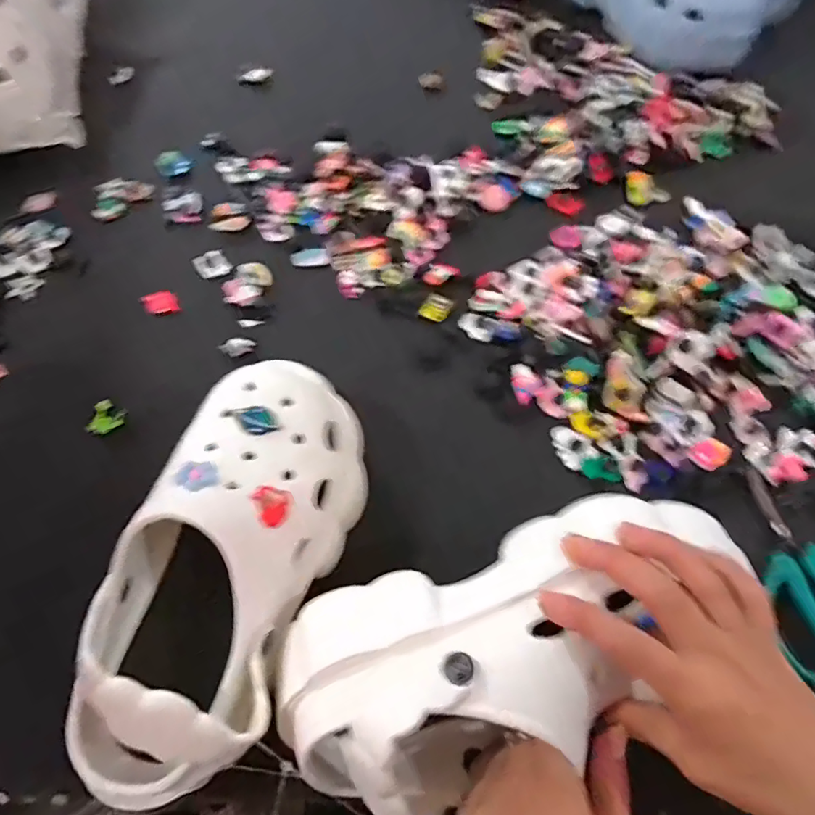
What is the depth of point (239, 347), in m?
0.447
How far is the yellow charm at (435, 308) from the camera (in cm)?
47.6
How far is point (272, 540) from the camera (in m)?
0.284
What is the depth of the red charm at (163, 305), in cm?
47.0
